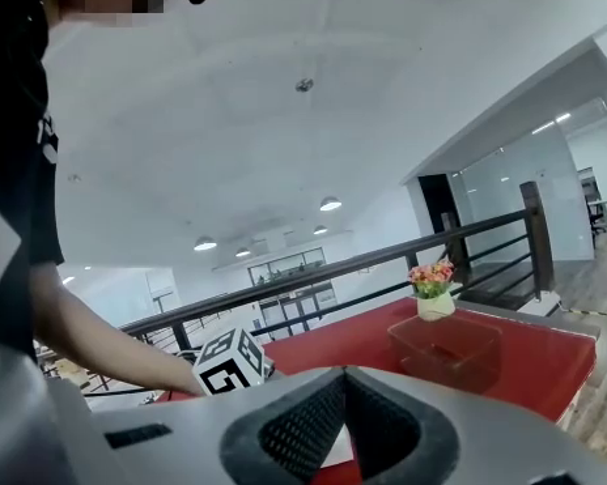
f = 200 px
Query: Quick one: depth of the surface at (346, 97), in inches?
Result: 117.1 in
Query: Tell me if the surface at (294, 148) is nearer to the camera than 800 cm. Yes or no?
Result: yes
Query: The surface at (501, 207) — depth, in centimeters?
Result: 289.5 cm
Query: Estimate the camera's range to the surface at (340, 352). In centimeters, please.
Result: 56.7 cm
